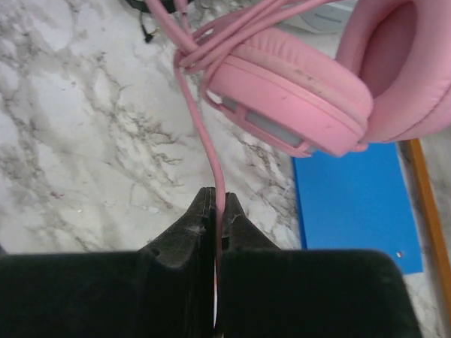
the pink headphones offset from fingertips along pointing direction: 0.049 m
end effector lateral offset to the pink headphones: Right 0.092 m
